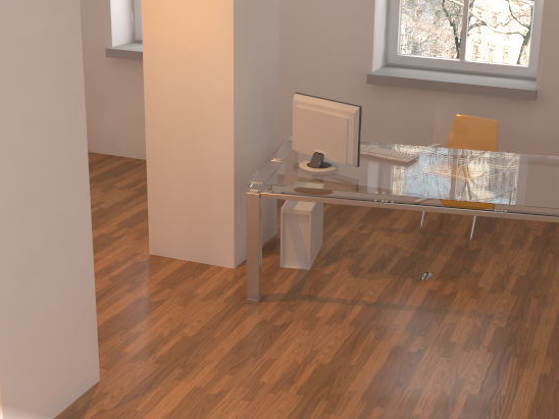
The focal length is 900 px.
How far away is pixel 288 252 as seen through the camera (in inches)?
235

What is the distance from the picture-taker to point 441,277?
5.85 metres

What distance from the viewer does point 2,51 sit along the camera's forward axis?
3609 mm

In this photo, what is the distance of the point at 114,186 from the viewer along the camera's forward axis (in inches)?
298

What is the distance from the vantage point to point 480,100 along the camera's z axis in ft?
22.7

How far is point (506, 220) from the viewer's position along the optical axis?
6.87 m

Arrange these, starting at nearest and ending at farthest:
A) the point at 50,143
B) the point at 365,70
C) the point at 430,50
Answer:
the point at 50,143 → the point at 365,70 → the point at 430,50

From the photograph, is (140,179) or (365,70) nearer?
(365,70)

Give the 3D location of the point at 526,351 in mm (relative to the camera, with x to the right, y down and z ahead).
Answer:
(1358, 780, 4917)

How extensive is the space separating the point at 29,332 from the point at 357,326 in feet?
6.29

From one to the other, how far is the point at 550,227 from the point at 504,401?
2607mm

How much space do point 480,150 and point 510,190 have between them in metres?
1.37

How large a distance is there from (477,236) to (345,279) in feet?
4.27

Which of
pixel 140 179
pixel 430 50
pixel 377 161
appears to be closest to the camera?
pixel 377 161

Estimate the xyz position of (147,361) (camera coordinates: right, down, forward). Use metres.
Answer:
(-0.68, 0.79, 4.82)

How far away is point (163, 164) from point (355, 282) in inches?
57.5

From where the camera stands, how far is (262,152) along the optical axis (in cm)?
613

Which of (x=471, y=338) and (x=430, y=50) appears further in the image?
(x=430, y=50)

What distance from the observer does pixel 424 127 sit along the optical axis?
716 cm

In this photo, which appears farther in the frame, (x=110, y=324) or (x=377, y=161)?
(x=377, y=161)

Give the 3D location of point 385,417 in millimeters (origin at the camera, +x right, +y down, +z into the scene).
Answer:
(503, 987, 4309)

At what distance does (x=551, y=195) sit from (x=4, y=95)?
3043 millimetres

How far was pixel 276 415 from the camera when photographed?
170 inches
